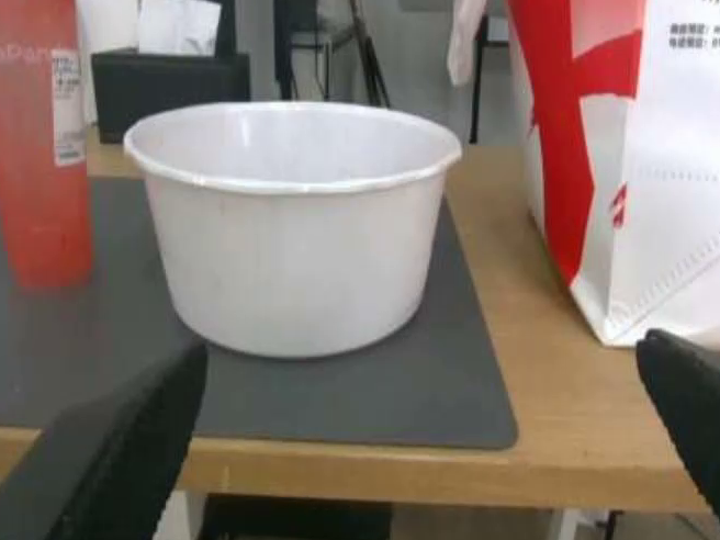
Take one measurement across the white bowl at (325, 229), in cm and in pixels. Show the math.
True size ~ 18.1 cm
Endpoints: (155, 229), (436, 229)
Size in pixels = 436 - 155 = 281 px
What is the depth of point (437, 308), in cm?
41.1
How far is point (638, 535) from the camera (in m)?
1.406
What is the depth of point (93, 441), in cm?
8.2
